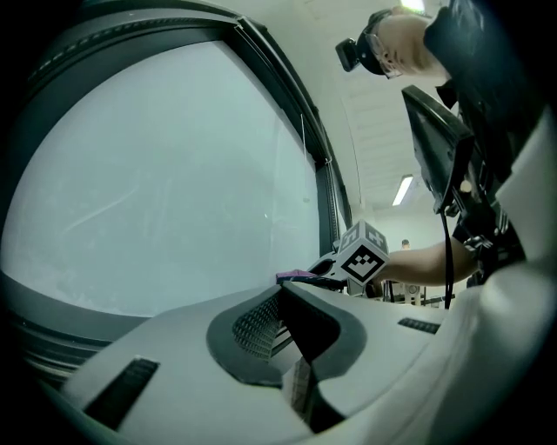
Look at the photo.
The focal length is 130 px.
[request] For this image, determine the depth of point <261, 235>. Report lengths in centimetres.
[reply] 27 centimetres
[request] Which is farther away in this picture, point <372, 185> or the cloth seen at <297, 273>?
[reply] point <372, 185>
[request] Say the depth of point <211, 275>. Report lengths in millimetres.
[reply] 165 millimetres
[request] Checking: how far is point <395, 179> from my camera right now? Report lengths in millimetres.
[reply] 1985 millimetres
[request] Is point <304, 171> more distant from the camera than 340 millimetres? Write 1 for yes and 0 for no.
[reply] 1
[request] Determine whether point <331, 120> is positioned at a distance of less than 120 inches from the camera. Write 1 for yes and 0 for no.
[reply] 1
